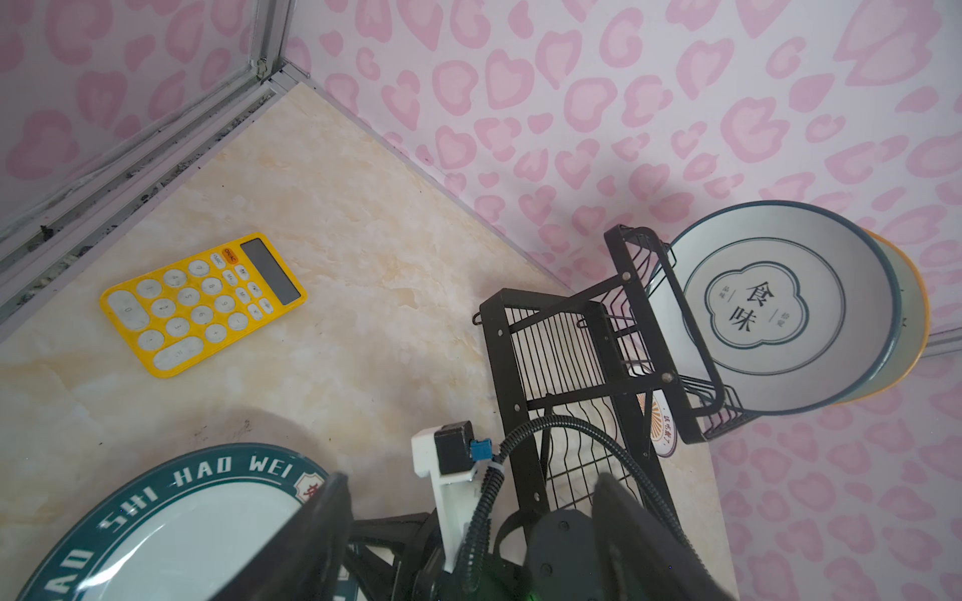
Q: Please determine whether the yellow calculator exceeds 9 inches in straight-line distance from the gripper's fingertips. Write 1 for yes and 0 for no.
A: 1
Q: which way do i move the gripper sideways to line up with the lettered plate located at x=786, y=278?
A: right
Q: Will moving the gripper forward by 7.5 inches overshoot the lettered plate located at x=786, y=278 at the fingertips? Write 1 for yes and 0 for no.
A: 0
